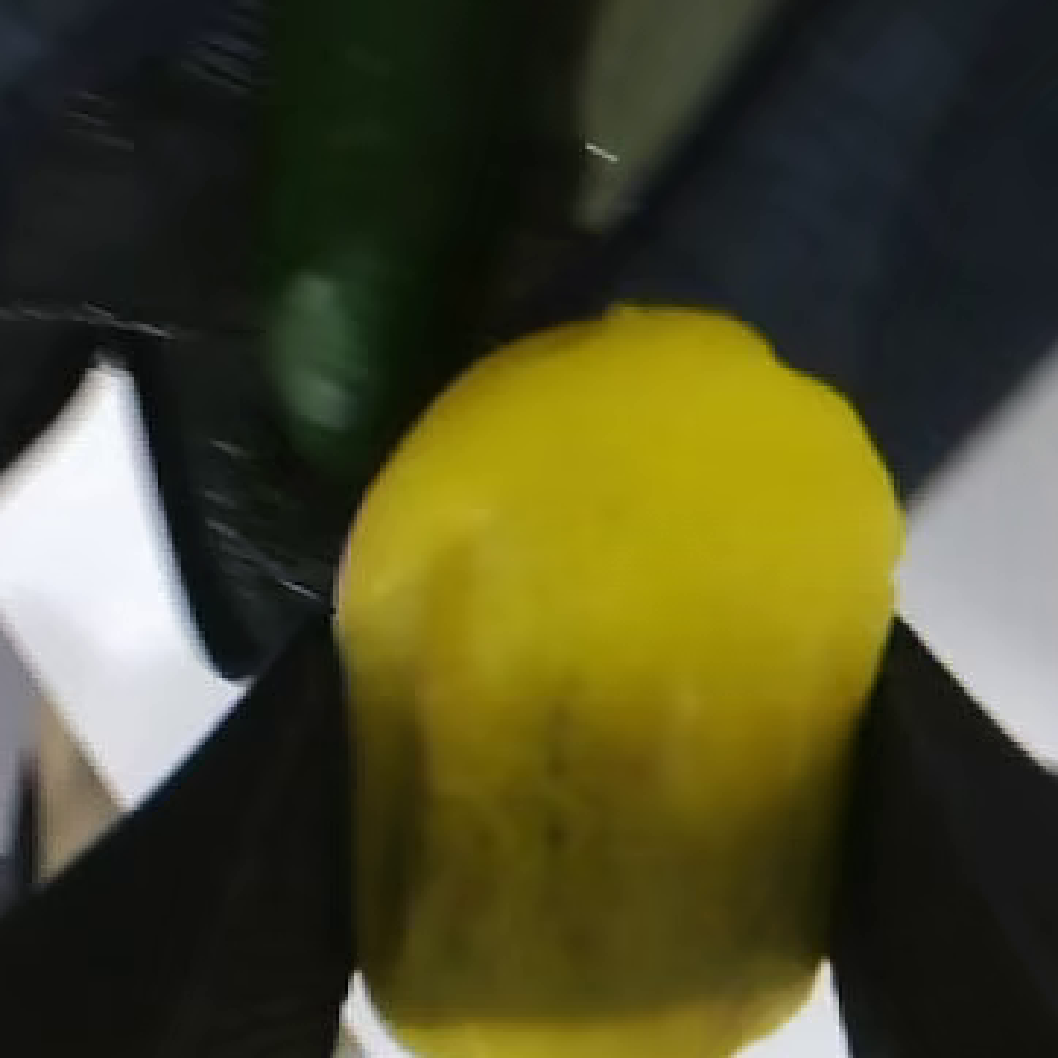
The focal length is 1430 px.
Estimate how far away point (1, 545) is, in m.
0.460
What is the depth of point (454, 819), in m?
0.104
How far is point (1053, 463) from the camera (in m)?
0.242
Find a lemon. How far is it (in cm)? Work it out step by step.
Location: (618, 571)
Opposite edges: (345, 663), (847, 764)
Apparent size = sqrt((847 - 345)**2 + (764 - 663)**2) = 512 px
True size ~ 3.7 cm
Distance from the camera = focal length * true size / apparent size = 1430 * 3.7 / 512 = 10.3 cm
